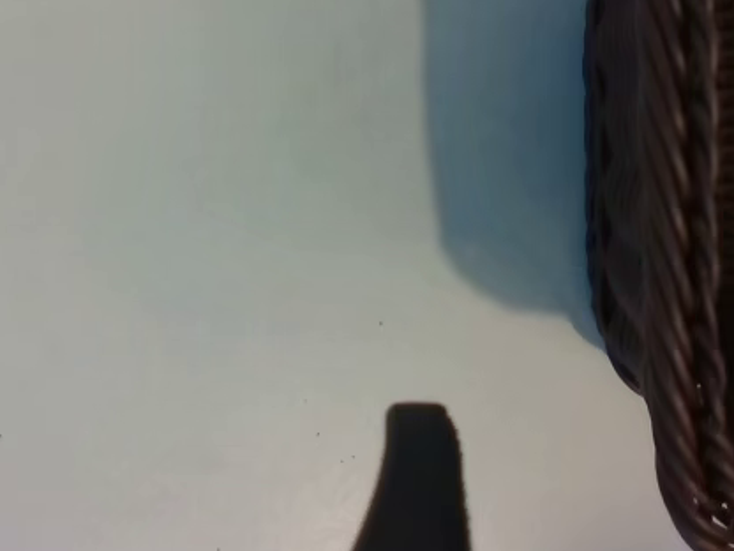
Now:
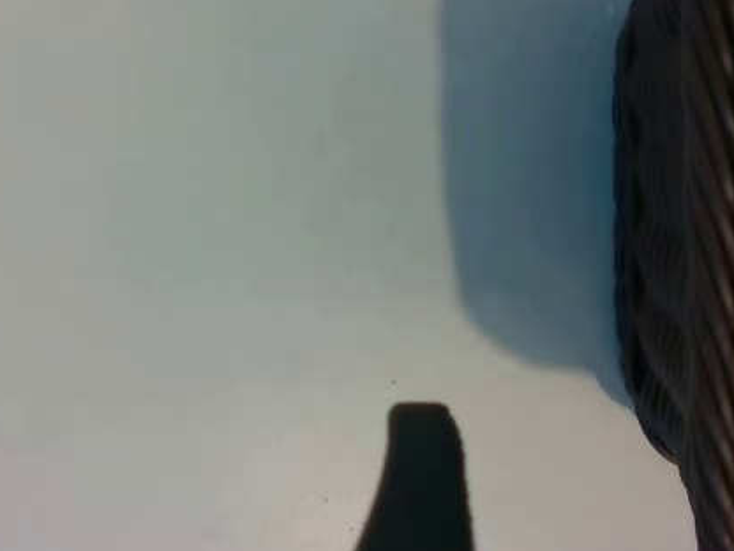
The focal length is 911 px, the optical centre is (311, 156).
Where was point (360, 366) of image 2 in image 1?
[349, 309]
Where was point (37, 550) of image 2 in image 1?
[48, 479]
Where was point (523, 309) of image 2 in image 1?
[501, 257]
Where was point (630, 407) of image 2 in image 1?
[601, 345]
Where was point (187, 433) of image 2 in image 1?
[187, 371]
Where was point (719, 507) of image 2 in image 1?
[672, 410]
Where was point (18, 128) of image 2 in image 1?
[27, 85]
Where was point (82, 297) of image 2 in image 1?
[87, 243]
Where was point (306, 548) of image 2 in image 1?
[299, 480]
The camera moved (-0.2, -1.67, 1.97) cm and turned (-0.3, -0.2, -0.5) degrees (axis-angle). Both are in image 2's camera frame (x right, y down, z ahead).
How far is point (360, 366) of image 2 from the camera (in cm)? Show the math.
Match in image 1: (349, 309)
Lens distortion: small
With the camera's turn undone = (349, 309) rotated by (0.3, 0.2, 0.5) degrees = (351, 304)
Disparity in y = 304 - 366 = -62 px
Pixels from centre = 304 - 156 = 148 px
Depth = (focal length · move down - pixels from centre · move ahead) / disparity = (911 · (-1.67) - 148 · 1.97) / (-62) = (-1521.37 - 291.56) / (-62) = -1812.93 / (-62) = 29.2 cm
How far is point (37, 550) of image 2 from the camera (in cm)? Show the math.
Match in image 1: (48, 479)
Lens distortion: small
With the camera's turn undone = (48, 479) rotated by (0.3, 0.2, 0.5) degrees = (49, 471)
Disparity in y = 471 - 550 = -79 px
Pixels from centre = 471 - 156 = 315 px
Depth = (focal length · move down - pixels from centre · move ahead) / disparity = (911 · (-1.67) - 315 · 1.97) / (-79) = (-1521.37 - 620.55) / (-79) = -2141.92 / (-79) = 27.1 cm
